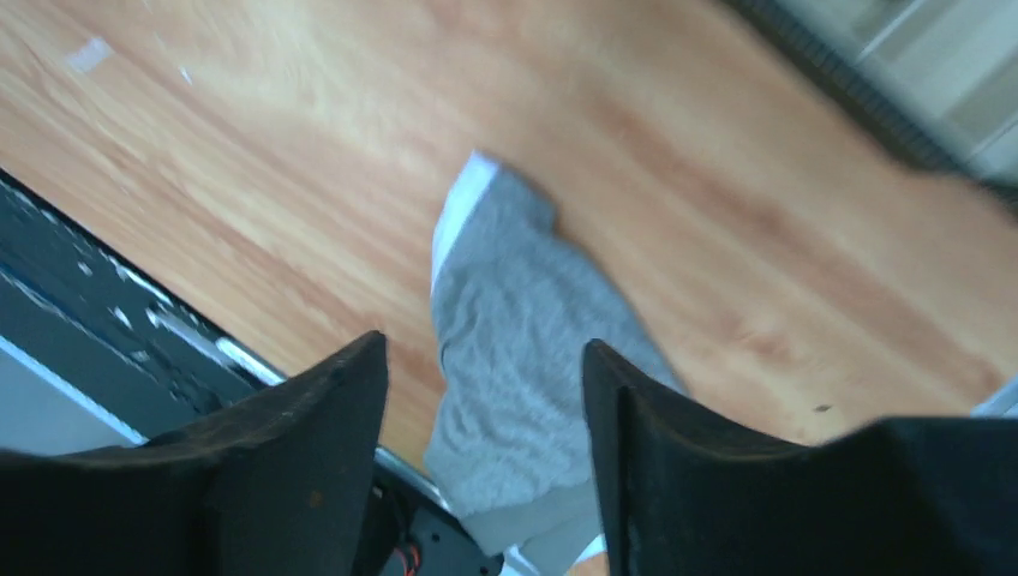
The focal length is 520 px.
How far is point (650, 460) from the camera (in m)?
0.076
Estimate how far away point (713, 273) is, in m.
0.277
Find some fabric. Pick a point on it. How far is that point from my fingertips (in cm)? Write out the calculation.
Where the fingertips would meet: pixel (483, 347), depth ≈ 14.9 cm
Fabric: pixel (525, 300), depth ≈ 28.6 cm
Forward = object depth - fingertip depth = 28.6 - 14.9 = 13.7 cm
Right of the fingertips ≈ 1.8 cm
Down from the fingertips ≈ -0.9 cm
Straight-line distance = √(forward² + right² + down²) = √(13.7² + 1.8² + (-0.9)²) = 13.8 cm
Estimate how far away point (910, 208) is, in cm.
25.0
